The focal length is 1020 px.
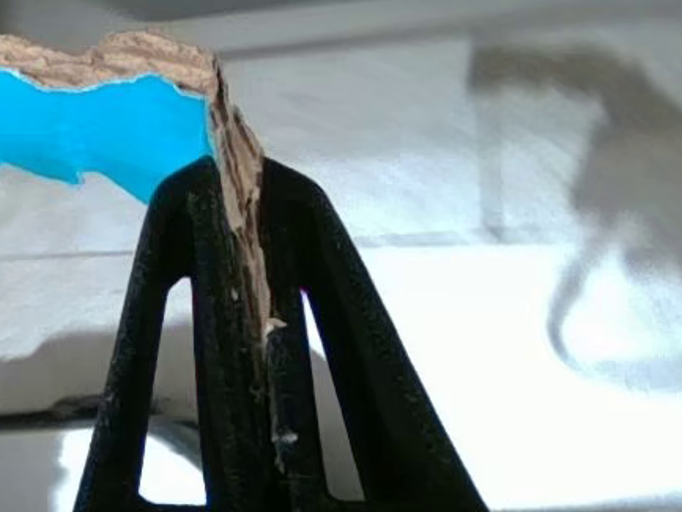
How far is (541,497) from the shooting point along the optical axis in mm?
735

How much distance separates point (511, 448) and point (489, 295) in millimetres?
106

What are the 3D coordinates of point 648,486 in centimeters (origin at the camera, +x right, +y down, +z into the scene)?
(19.5, 15.0, 72.1)

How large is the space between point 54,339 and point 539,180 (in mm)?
395

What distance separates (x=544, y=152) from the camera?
741 millimetres

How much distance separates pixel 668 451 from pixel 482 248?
6.95 inches

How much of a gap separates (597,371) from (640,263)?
0.08m

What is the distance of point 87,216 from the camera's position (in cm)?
81.7

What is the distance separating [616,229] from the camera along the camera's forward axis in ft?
2.39

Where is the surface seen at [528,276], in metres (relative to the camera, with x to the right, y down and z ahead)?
(0.123, 0.013, 0.740)

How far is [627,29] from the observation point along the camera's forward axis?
2.383 feet

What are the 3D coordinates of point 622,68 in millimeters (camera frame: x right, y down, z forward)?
(185, -128, 733)

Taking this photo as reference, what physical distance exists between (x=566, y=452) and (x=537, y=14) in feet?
0.98

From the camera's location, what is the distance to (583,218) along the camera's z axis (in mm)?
733

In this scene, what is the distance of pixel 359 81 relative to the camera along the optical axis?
0.78 metres

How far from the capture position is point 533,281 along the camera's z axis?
739 millimetres

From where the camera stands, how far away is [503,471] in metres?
0.74
